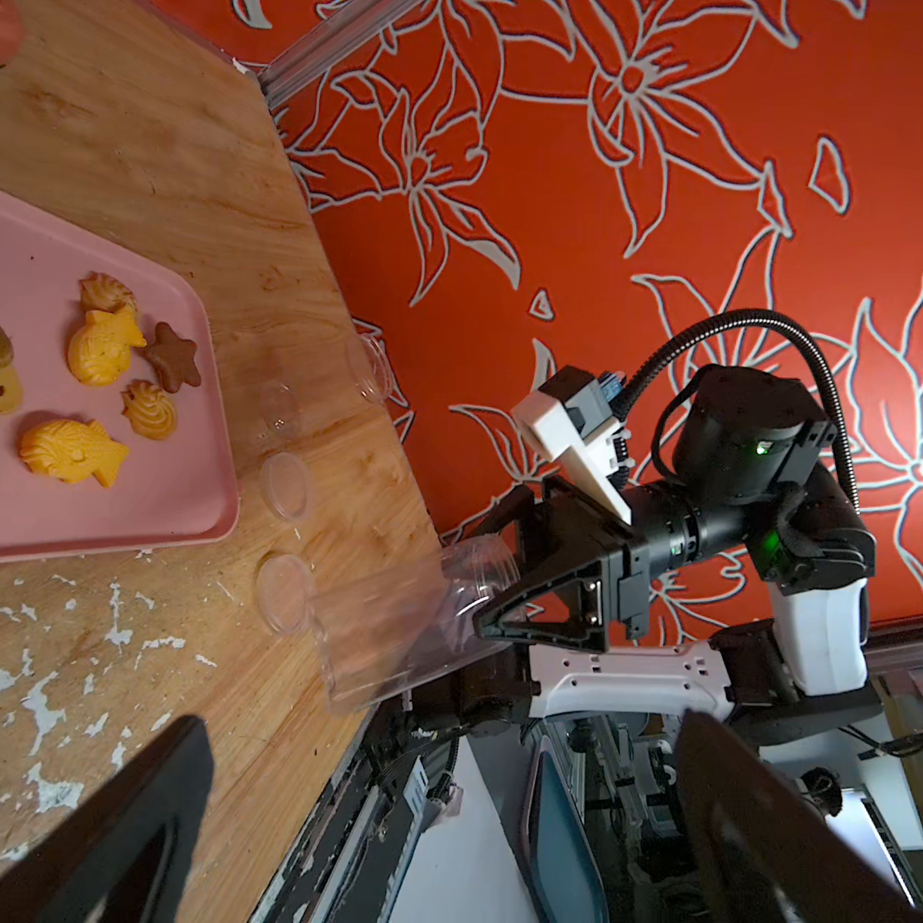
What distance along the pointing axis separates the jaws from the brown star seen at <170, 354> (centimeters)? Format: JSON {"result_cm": 32.6}
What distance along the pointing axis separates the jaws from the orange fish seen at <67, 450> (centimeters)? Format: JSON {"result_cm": 21.5}
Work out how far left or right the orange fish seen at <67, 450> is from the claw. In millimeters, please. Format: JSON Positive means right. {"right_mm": -224}
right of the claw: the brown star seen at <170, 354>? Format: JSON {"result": false}
